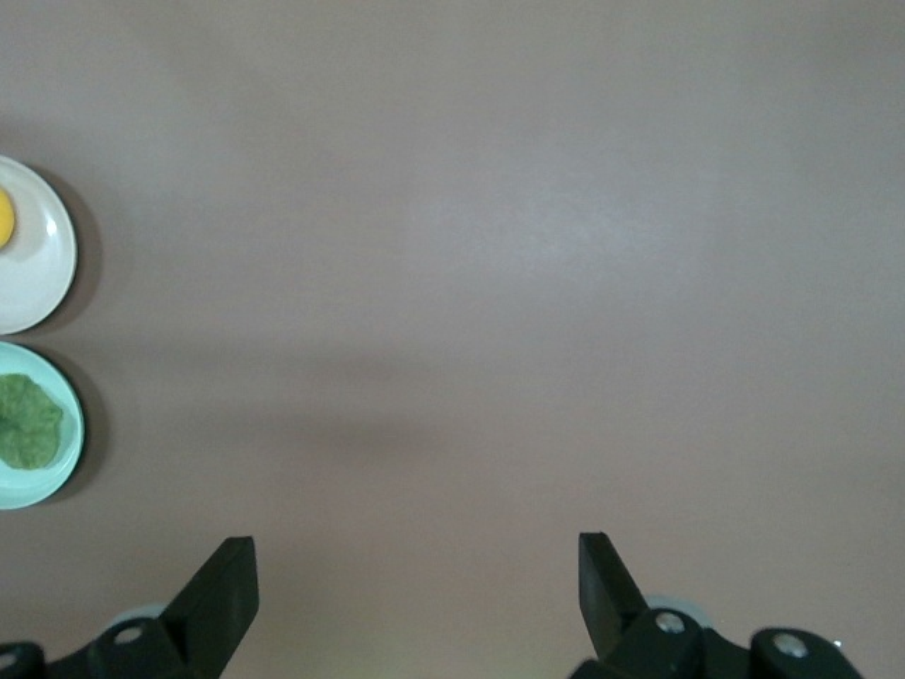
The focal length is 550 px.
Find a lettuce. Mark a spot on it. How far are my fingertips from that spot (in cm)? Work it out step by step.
Where the fingertips would meet: pixel (419, 541), depth ≈ 16.4 cm
Lettuce: pixel (24, 423), depth ≈ 63.8 cm
Ahead = object depth - fingertip depth = 63.8 - 16.4 = 47.4 cm
Right of the fingertips ≈ -49.7 cm
Down from the fingertips ≈ 3.7 cm
Straight-line distance = sqrt(ahead^2 + right^2 + down^2) = sqrt(47.4^2 + (-49.7)^2 + 3.7^2) = 68.8 cm
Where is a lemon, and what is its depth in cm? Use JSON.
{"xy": [4, 219], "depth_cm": 59.5}
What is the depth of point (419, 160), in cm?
60.6
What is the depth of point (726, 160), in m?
0.598
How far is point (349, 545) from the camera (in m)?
0.659
